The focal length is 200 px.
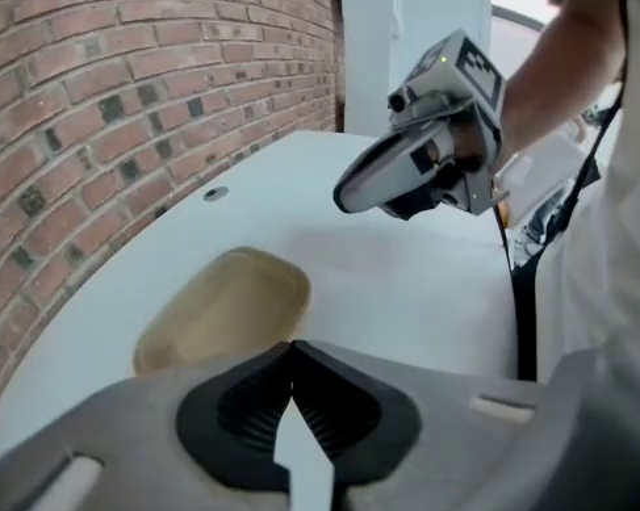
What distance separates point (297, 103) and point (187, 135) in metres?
0.519

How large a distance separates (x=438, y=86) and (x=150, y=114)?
454mm

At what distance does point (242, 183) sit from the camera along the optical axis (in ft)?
1.313

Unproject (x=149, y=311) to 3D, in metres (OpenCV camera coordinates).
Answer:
(-0.217, 0.076, 0.197)

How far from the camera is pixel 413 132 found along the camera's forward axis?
147 mm

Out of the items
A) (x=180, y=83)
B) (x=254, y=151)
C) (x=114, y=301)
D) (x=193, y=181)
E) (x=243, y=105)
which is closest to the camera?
(x=114, y=301)

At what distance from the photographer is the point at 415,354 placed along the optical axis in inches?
6.96

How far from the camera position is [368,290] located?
0.739 feet

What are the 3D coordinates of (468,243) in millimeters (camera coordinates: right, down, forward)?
(225, -16, 270)

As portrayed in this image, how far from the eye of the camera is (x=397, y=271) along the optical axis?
0.794ft

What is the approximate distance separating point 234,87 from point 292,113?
313mm

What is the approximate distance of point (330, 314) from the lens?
8.14 inches

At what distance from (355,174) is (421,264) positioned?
0.156 metres

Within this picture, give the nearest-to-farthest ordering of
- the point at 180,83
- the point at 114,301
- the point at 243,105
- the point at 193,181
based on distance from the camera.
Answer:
the point at 114,301, the point at 180,83, the point at 193,181, the point at 243,105

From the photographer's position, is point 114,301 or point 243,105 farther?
point 243,105

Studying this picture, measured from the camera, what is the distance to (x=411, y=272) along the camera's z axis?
240mm

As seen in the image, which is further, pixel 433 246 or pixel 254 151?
pixel 254 151

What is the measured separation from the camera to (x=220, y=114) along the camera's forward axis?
39.0 cm

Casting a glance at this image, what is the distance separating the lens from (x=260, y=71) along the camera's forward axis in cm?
44.1

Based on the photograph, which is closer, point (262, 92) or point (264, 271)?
point (264, 271)

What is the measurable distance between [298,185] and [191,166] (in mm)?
261

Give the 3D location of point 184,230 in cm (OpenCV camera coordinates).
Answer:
(-23.7, -4.3, 29.9)

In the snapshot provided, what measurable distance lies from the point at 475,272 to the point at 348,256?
173 mm
